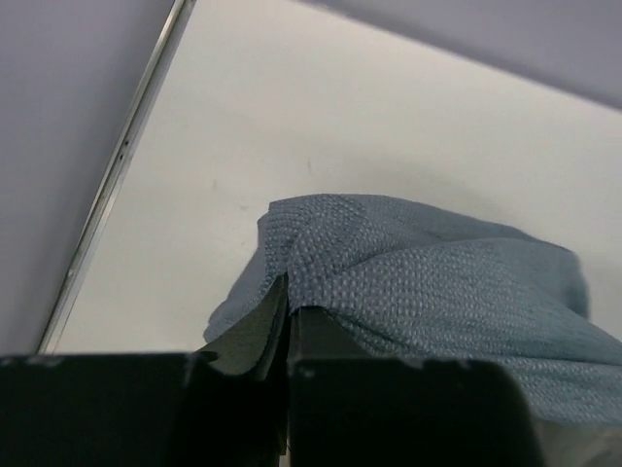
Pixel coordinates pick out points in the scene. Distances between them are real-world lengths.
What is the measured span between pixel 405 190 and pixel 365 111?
0.10 metres

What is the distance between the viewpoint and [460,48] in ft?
1.46

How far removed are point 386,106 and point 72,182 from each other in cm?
36.2

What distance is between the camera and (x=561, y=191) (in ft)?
1.47

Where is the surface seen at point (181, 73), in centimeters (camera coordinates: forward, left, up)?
(45.0, 15.1, 19.5)

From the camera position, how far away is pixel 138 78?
1.490ft

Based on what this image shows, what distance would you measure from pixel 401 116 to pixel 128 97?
1.064ft

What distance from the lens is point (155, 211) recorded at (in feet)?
1.41

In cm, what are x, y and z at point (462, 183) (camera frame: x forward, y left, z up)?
(44.4, -17.8, 6.3)

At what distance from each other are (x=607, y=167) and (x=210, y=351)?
1.785 feet

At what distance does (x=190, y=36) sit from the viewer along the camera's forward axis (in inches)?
17.96

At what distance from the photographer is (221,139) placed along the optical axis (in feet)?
1.45

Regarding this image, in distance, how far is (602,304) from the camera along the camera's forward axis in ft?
1.42

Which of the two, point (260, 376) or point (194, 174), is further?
point (194, 174)

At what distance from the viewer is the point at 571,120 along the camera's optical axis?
1.505 ft

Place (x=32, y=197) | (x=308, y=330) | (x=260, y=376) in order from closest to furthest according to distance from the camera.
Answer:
(x=260, y=376), (x=308, y=330), (x=32, y=197)

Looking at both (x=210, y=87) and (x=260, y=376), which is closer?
(x=260, y=376)
